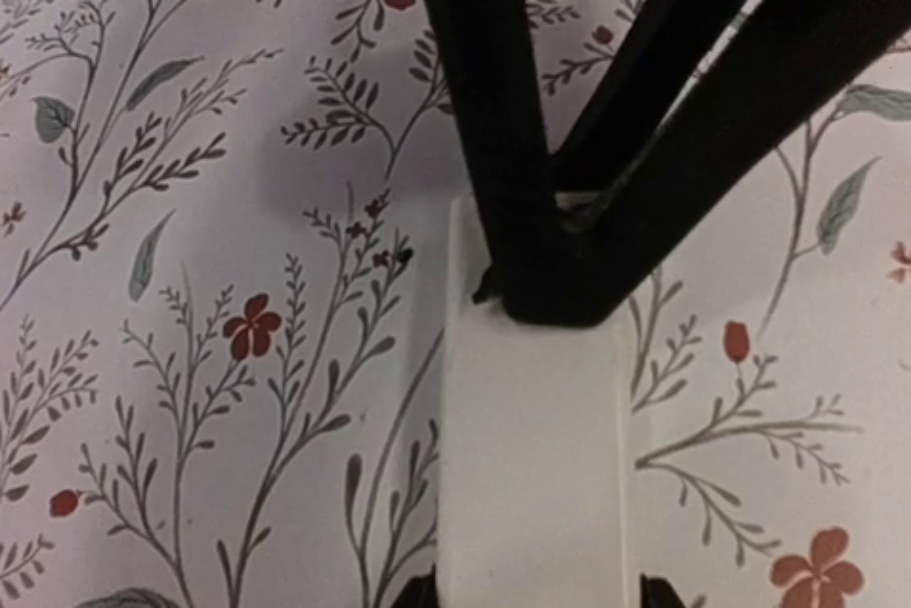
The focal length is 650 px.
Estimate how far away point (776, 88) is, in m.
0.068
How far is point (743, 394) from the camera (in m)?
0.117
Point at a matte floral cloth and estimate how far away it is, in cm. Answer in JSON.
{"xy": [193, 167], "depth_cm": 15.2}
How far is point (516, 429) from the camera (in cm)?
9.1
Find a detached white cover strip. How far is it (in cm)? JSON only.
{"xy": [537, 578], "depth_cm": 8.2}
